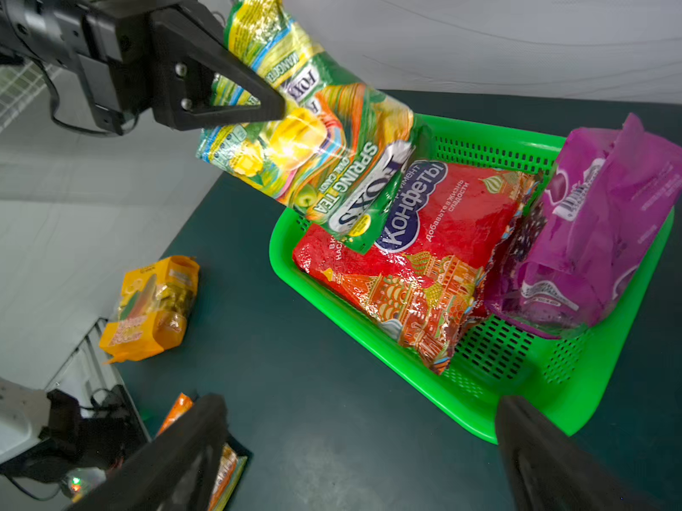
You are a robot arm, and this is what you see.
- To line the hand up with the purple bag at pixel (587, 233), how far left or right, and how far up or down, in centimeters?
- 15.4 cm to the right, 1.2 cm up
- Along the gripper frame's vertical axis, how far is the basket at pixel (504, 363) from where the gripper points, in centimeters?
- 15.3 cm down
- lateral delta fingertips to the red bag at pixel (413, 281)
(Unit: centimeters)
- 6.2 cm to the right
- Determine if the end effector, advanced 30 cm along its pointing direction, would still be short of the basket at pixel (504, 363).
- no
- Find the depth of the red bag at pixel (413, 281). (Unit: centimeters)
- 30.6 cm
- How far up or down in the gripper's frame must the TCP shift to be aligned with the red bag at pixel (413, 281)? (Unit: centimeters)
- 7.6 cm down
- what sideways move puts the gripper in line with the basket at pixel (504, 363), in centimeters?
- 16.2 cm to the right
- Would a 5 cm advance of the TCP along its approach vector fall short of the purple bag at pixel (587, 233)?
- yes
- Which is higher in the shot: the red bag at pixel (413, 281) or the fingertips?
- the red bag at pixel (413, 281)
